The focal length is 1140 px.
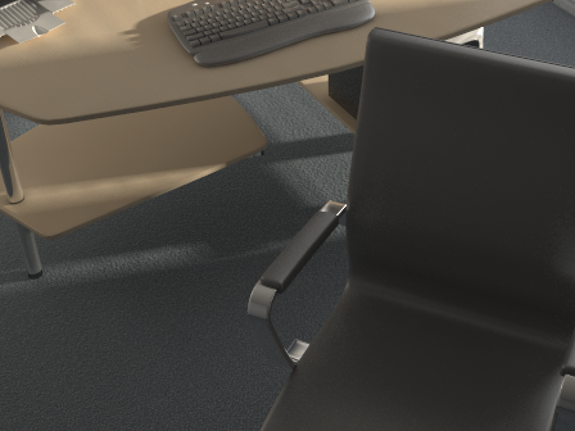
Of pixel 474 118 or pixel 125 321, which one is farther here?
pixel 125 321

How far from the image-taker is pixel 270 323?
200 cm

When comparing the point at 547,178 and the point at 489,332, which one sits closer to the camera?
the point at 547,178

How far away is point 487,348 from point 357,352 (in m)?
0.26

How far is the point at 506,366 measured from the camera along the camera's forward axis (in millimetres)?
2206

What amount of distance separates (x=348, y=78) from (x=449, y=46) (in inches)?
49.8

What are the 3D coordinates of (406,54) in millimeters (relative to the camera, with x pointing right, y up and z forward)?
(217, 294, 2068)

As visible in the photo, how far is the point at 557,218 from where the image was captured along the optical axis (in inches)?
81.3

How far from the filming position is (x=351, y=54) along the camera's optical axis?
2.59 metres

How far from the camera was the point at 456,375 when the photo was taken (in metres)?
2.17

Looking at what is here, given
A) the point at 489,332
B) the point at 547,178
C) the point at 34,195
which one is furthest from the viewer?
the point at 34,195

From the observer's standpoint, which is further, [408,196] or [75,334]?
[75,334]

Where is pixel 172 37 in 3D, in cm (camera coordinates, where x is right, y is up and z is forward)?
(-27, 42, 267)

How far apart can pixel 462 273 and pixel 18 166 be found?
1371 millimetres

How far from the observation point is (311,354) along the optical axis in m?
2.21

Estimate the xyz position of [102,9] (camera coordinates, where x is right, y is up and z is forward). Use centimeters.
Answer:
(-46, 51, 277)

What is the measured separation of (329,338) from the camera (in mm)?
2252

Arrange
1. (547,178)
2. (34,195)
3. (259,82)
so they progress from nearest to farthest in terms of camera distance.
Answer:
(547,178), (259,82), (34,195)

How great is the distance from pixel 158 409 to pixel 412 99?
1116mm

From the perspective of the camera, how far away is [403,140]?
2130 mm

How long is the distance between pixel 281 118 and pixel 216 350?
3.18ft

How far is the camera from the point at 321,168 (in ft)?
11.2

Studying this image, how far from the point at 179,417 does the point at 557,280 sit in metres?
1.07
